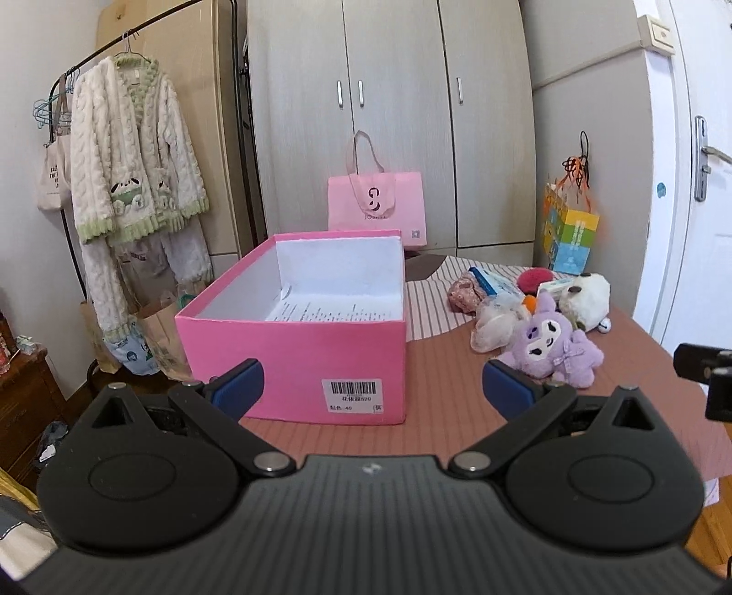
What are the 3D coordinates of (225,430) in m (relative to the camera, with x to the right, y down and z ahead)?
(-0.034, 0.035, 0.070)

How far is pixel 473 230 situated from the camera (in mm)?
1267

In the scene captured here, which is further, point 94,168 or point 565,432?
point 94,168

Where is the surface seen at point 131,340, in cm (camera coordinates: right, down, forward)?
(-93.7, 22.9, 109.6)

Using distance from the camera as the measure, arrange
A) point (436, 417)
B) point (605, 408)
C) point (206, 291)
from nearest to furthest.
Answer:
1. point (605, 408)
2. point (436, 417)
3. point (206, 291)

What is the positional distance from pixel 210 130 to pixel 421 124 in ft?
2.678

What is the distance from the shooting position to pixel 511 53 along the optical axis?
1.012 meters

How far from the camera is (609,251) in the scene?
2.595ft

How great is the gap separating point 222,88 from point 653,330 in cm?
170.7

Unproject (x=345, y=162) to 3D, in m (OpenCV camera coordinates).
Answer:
(-0.086, -0.420, 1.147)

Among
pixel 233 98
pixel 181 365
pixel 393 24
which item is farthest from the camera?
pixel 233 98

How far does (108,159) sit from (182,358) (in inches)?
29.27

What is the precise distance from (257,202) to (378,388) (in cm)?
117.7

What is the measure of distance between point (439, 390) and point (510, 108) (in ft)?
3.854

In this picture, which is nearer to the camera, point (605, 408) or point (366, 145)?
point (605, 408)

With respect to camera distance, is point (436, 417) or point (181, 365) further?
point (181, 365)

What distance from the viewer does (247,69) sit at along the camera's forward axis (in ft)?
3.658

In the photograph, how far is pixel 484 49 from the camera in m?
1.008

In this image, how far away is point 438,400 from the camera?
12.67 inches

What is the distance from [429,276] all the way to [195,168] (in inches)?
38.49

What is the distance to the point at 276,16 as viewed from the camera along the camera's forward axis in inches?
36.36

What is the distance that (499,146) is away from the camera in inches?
45.27

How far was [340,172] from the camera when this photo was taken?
1.159m
